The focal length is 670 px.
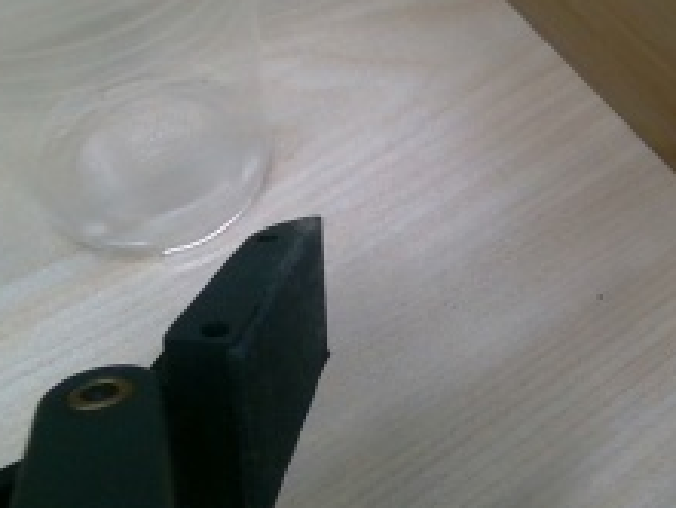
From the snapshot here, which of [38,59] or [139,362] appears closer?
[38,59]

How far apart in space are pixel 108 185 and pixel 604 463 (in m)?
0.100

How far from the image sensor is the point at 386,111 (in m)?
0.158

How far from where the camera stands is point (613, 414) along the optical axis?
0.121 metres

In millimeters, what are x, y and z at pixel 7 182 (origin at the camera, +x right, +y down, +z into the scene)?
(-69, -16, 155)

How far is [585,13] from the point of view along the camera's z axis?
147mm

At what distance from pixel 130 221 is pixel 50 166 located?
0.070ft

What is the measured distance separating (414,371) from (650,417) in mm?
46

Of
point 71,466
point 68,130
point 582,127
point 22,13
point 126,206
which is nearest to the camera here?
point 71,466

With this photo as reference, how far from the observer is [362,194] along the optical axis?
148 mm

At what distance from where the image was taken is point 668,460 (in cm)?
11.7

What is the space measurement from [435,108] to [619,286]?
0.060 metres

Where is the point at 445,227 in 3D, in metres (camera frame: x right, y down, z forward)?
(0.024, -0.006, 0.143)

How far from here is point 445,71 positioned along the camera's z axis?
0.535 ft

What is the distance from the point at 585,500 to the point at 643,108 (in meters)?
0.088

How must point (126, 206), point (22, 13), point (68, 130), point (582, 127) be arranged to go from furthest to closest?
point (582, 127) > point (126, 206) > point (68, 130) > point (22, 13)

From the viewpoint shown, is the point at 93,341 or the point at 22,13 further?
the point at 93,341

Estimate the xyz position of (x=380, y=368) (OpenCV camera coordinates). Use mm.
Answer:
(9, 22, 130)

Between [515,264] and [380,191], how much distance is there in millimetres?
34

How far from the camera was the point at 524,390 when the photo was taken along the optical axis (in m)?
0.125

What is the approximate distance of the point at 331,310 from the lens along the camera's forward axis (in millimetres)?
136

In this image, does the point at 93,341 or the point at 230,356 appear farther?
the point at 93,341

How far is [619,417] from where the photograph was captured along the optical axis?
0.397ft
